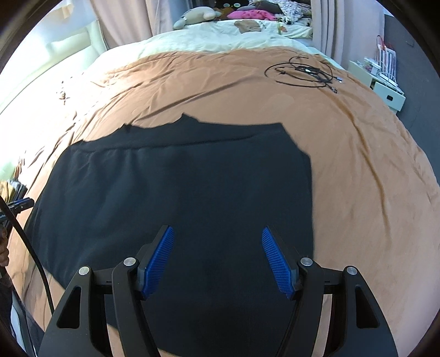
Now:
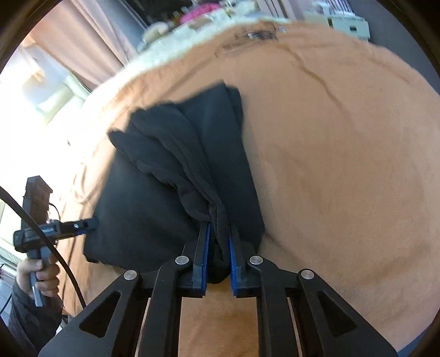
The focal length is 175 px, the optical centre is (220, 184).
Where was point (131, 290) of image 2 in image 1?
on the gripper
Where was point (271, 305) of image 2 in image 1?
on the gripper
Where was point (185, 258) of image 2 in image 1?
on the gripper
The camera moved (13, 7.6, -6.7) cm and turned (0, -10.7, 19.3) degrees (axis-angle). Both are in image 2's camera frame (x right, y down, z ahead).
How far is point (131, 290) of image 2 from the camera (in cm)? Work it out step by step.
Match in image 1: it moves with the camera, so can't triangulate
Depth ≈ 5.3 cm
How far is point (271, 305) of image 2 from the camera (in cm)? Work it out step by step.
Match in image 1: it moves with the camera, so can't triangulate
Depth ≈ 4.9 cm
